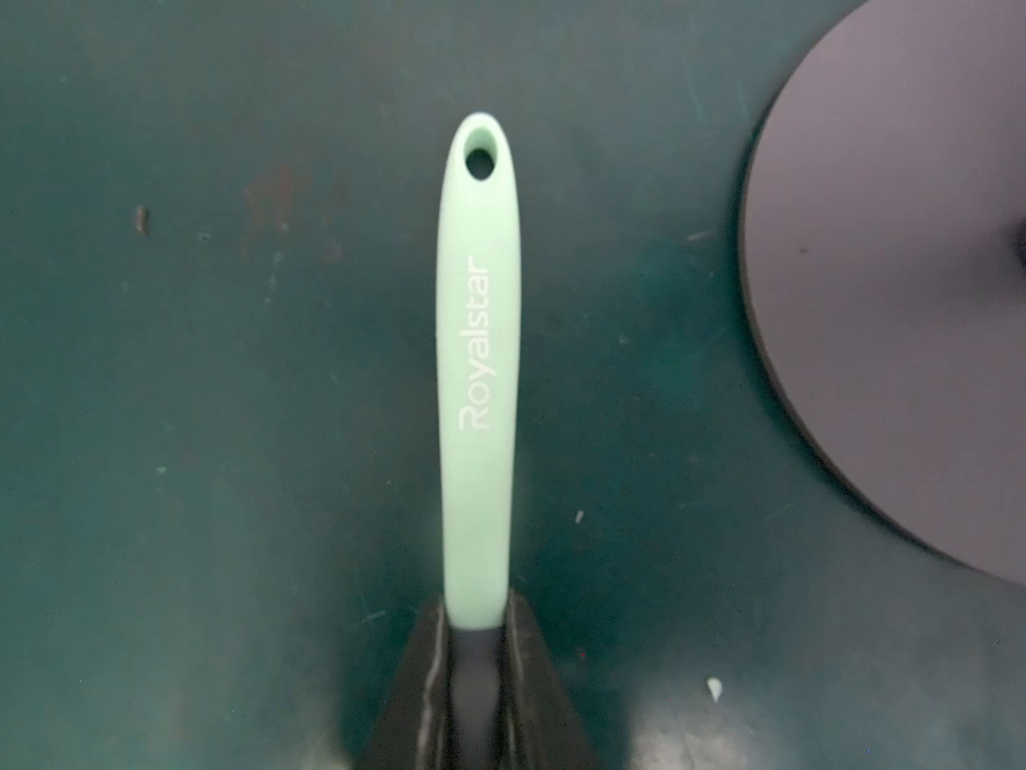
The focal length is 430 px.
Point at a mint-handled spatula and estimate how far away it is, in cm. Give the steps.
Location: (478, 210)
Edge pixels: (440, 441), (513, 441)
Size in pixels = 513 - 440 = 73 px
Real size ≈ 1.4 cm
Depth = focal length × real size / size in pixels = 430 × 1.4 / 73 = 8.2 cm
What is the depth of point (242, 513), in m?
0.101
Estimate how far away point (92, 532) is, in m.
0.103
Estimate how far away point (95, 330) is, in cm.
10.8
